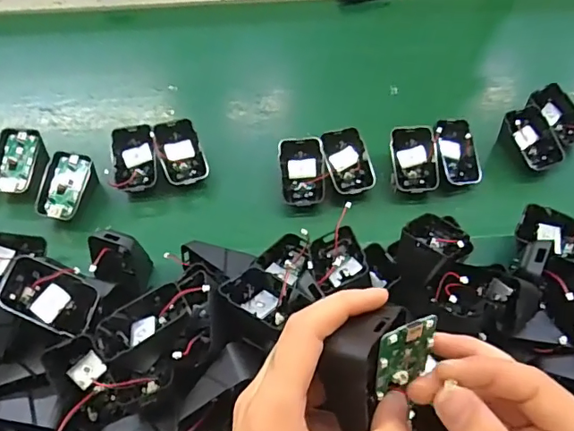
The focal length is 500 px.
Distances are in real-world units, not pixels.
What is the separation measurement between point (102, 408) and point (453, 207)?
14.89 inches

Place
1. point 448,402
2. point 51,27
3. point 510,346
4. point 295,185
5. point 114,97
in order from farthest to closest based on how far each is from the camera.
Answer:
point 51,27 → point 114,97 → point 295,185 → point 510,346 → point 448,402

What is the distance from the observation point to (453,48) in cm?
69.9

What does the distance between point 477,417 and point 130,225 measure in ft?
1.266

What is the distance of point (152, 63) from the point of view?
2.352 feet

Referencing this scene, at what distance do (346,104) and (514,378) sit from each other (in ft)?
1.967

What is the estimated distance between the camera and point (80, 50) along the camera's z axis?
0.711m

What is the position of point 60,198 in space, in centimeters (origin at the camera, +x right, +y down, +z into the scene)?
(-22.6, -1.6, 49.7)

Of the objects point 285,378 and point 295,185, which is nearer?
point 285,378

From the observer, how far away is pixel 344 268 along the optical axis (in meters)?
0.410

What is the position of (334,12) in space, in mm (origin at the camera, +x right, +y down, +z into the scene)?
(69, -293, 719)

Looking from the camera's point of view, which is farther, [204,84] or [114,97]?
[204,84]

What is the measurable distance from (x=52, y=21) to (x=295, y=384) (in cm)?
69.0

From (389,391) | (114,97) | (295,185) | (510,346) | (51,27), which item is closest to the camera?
(389,391)

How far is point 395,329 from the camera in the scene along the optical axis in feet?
0.728

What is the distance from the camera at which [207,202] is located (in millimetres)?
532

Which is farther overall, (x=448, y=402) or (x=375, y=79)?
(x=375, y=79)

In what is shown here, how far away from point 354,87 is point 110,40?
1.182 feet

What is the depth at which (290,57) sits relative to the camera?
74.3cm

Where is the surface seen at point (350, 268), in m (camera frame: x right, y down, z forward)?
(0.052, 0.044, 0.411)

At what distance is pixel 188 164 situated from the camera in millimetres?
534

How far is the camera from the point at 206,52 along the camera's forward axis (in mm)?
724

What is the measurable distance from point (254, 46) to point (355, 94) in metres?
0.166
